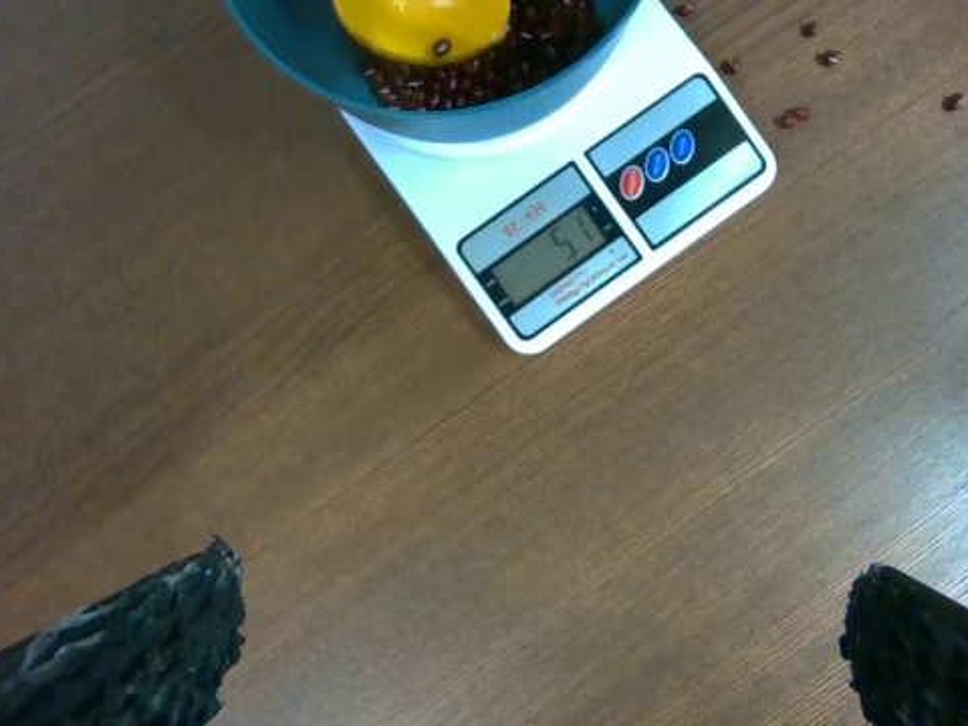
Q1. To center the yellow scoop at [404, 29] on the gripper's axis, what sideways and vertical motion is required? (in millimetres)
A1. Move 66 millimetres left and 79 millimetres up.

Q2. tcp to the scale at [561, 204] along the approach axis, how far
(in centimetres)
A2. Approx. 23.4 centimetres.

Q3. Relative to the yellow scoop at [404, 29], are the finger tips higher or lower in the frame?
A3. The finger tips are lower in the frame.

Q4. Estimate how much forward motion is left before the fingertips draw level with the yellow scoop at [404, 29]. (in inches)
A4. Something like 9.8 inches.

